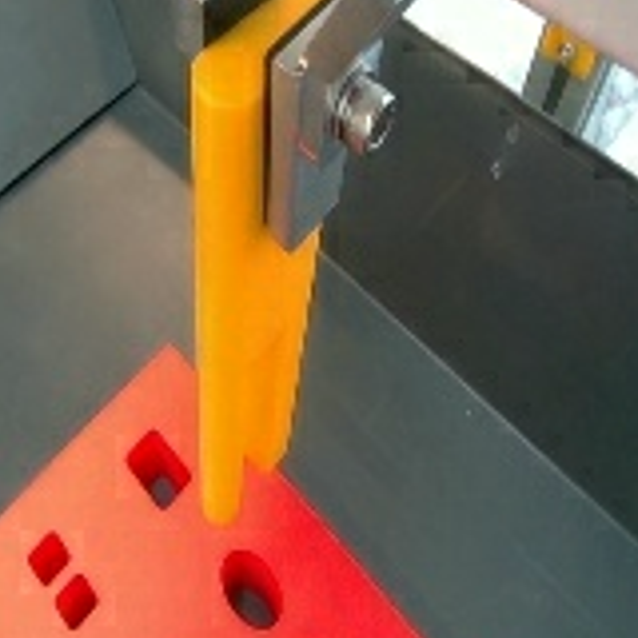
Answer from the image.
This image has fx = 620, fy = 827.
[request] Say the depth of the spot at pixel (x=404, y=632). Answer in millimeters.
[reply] 336 millimeters.
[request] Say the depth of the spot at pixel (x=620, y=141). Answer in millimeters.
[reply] 403 millimeters.
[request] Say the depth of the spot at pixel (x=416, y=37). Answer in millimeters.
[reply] 399 millimeters.
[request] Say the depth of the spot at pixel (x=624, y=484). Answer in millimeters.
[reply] 422 millimeters.
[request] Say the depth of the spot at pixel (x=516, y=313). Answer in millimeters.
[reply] 424 millimeters.
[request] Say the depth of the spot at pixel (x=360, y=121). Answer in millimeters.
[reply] 115 millimeters.
